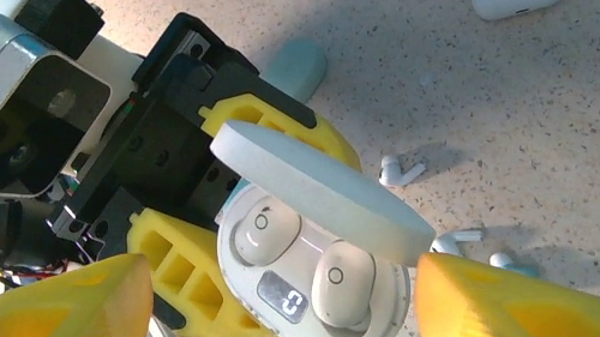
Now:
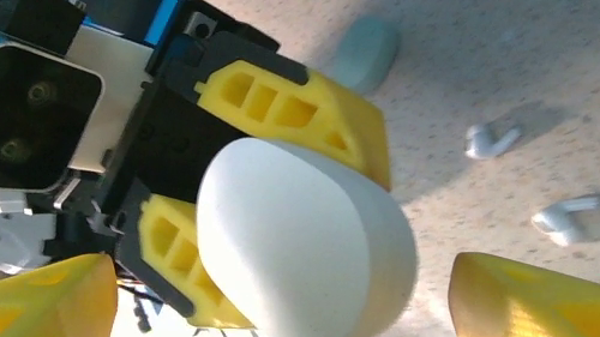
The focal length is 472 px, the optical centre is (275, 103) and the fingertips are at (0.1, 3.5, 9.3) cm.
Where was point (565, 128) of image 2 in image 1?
[462, 169]
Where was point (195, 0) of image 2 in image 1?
[192, 20]
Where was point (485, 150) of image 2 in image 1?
[394, 179]
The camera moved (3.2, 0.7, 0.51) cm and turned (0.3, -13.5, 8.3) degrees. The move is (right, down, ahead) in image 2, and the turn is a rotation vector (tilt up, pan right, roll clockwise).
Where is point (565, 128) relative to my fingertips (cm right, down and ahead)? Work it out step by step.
In image 1: (462, 169)
Lens distortion: small
With the camera's turn undone = (462, 169) rotated by (-0.3, 13.5, -8.3) degrees = (616, 140)
Shift in x = 616 − 565 = 51 px
Pixels from centre = 616 − 275 = 341 px
Depth = (focal length × move right − pixels from centre × move ahead) ÷ shift = (472 × 3.2 − 341 × 0.51) ÷ 51 = (1510.4 − 173.91) ÷ 51 = 1336.49 ÷ 51 = 26.2 cm
Right of the camera ≈ 16.3 cm
Down from the camera ≈ 1.5 cm
Offset = (right, down, depth) − fingertips = (16.3, 1.5, 26.2) − (0.1, 3.5, 9.3) = (16.2, -2.0, 16.9) cm
Would the fingertips close on that exact spot? no
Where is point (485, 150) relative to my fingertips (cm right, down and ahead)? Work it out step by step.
In image 1: (394, 179)
Lens distortion: small
With the camera's turn undone = (394, 179) rotated by (-0.3, 13.5, -8.3) degrees = (533, 161)
Shift in x = 533 − 485 = 48 px
Pixels from centre = 533 − 275 = 258 px
Depth = (focal length × move right − pixels from centre × move ahead) ÷ shift = (472 × 3.2 − 258 × 0.51) ÷ 48 = (1510.4 − 131.58) ÷ 48 = 1378.82 ÷ 48 = 28.7 cm
Right of the camera = (x − centre x) × depth ÷ focal length = (485 − 275) × 28.7 ÷ 472 = 12.8 cm
Down from the camera = (y − centre y) × depth ÷ focal length = (150 − 103) × 28.7 ÷ 472 = 2.9 cm
Offset = (right, down, depth) − fingertips = (12.8, 2.9, 28.7) − (0.1, 3.5, 9.3) = (12.7, -0.6, 19.4) cm
Would the fingertips close on that exact spot? no
